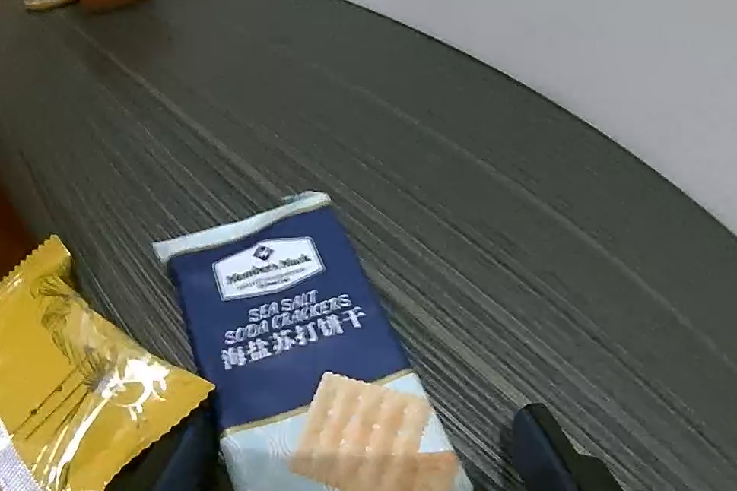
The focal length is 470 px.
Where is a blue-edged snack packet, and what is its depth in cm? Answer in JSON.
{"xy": [351, 481], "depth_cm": 9.6}
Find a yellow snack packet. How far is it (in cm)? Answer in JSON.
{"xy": [55, 399], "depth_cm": 10.2}
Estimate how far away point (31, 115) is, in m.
0.200
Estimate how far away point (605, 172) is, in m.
0.195
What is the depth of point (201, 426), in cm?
10.1
